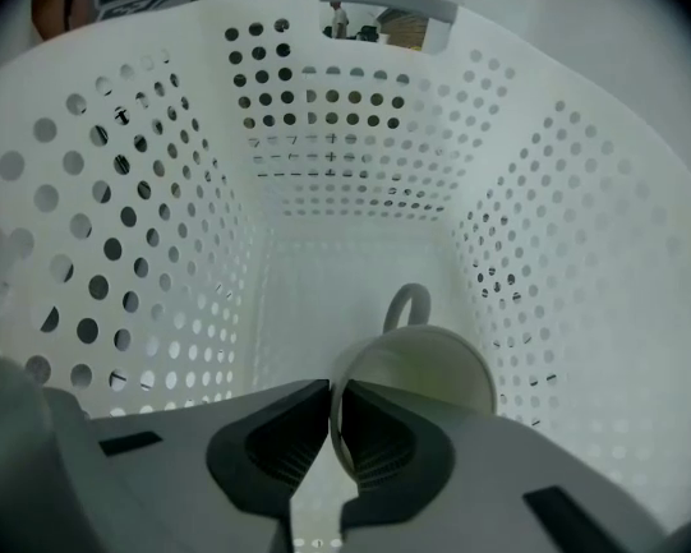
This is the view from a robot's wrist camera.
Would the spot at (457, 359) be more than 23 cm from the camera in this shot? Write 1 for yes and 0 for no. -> 0
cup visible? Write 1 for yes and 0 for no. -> 1
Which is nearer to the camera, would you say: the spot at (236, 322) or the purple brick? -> no purple brick visible
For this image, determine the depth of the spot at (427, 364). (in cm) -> 12.2
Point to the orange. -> not in the image
